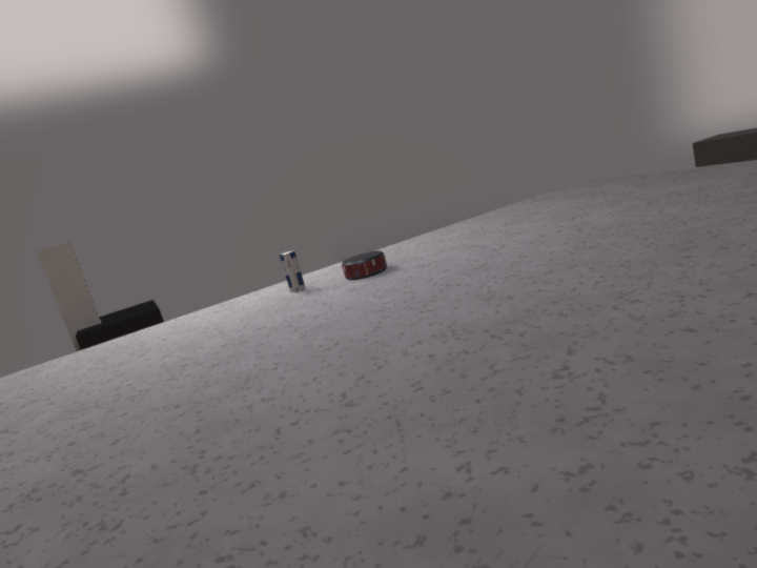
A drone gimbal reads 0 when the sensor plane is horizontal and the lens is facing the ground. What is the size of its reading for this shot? approx. 78°
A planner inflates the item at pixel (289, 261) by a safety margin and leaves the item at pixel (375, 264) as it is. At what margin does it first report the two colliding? approx. 8 centimeters
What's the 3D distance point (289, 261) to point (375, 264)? approx. 17 centimeters
